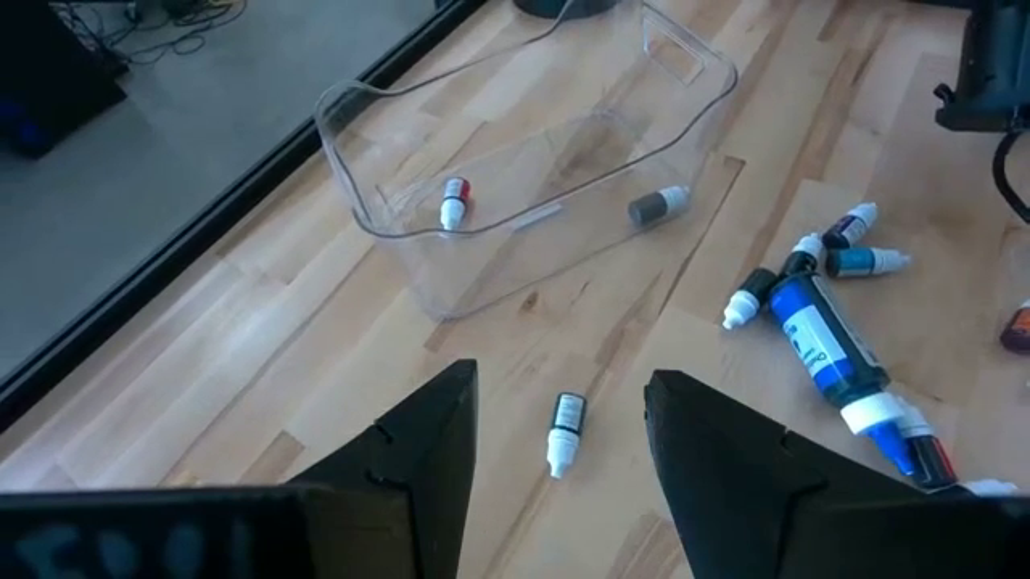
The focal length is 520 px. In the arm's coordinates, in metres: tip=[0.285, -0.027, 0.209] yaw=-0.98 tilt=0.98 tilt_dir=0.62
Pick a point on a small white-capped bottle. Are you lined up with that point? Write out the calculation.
Small white-capped bottle: pixel (570, 404)
Where the gripper would land if it went straight down: (558, 560)
Error right in the picture ≈ 0.011 m
Error up in the picture ≈ 0.081 m
Picture right, in the arm's axes = (cos(yaw), sin(yaw)) = (cos(-0.98), sin(-0.98)) = (0.557, -0.830)
Picture up, in the arm's axes = (-sin(yaw), cos(yaw)) = (0.830, 0.557)
Move = error right × picture right + error up × picture up = 0.011 × (0.557, -0.830) + 0.081 × (0.830, 0.557) = (0.073, 0.036) m
Target = tip + move = (0.285, -0.027) + (0.073, 0.036) = (0.358, 0.009) m
Distance to move = √(0.073² + 0.036²) = 0.081 m
Lined up (within 0.02 m)? 0.081 ≥ 0.02, so no
